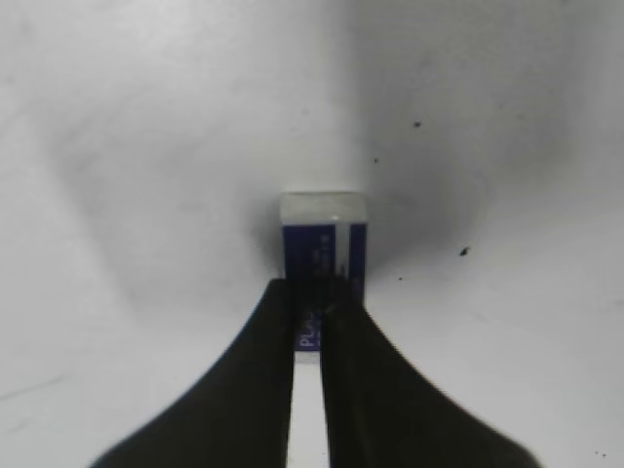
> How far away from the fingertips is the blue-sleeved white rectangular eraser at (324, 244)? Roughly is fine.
2 centimeters
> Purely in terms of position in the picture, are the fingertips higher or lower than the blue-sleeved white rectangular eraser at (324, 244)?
lower
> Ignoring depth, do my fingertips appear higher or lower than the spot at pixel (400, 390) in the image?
higher
